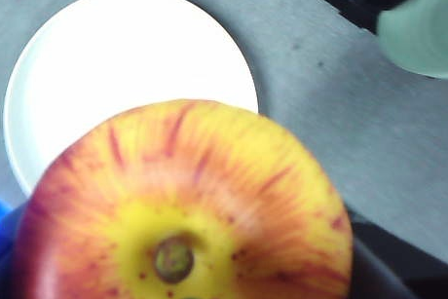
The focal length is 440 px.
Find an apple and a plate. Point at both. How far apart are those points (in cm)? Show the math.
Apple: at (185, 227), depth ≈ 8.1 cm
Plate: at (123, 80), depth ≈ 37.3 cm
Offset across the image ≈ 6.8 cm
Depth offset = 37.3 - 8.1 = 29.2 cm
Straight-line distance = √(offset across the image² + depth offset²) = √(6.8² + 29.2²) = 30.0 cm
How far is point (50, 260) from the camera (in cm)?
8.0
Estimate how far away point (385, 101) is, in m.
0.364
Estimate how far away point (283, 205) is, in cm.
8.1
